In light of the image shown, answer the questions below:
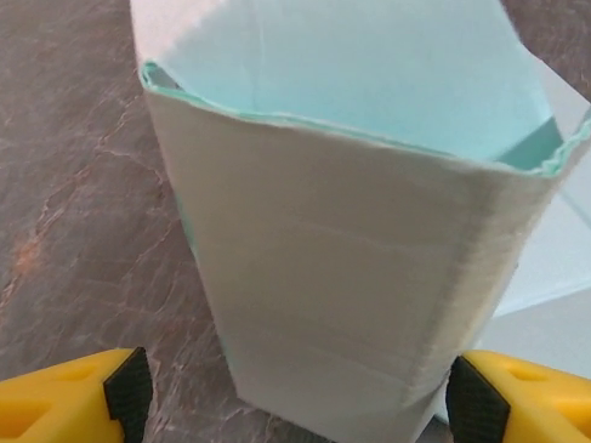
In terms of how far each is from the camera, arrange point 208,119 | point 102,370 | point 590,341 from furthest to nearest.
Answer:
point 590,341, point 102,370, point 208,119

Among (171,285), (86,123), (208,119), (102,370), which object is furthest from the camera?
(86,123)

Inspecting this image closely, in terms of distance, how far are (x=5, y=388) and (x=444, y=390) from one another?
79mm

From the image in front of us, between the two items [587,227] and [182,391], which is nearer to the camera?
[182,391]

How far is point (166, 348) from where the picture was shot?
16.4 cm

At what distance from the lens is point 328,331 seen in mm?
85

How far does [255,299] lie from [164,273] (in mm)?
104

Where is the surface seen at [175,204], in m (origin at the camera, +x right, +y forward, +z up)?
(-0.051, 0.202, 0.007)

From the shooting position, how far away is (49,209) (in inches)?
8.08

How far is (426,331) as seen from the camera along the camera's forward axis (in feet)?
0.245

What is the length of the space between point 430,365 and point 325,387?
2.9cm

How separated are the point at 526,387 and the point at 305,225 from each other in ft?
0.141

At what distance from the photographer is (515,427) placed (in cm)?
6.9

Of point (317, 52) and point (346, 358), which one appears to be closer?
point (317, 52)

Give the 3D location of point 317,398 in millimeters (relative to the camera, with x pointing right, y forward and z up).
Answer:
(5, 112, -41)

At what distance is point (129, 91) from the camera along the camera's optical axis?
0.253 metres

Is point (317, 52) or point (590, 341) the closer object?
point (317, 52)

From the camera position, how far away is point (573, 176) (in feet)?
0.642

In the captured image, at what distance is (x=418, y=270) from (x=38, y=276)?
0.167 m

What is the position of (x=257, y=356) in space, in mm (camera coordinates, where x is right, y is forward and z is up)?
(-8, 108, -30)

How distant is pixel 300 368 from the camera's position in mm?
103

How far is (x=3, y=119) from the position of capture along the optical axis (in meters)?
0.245

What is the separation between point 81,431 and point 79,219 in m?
0.149
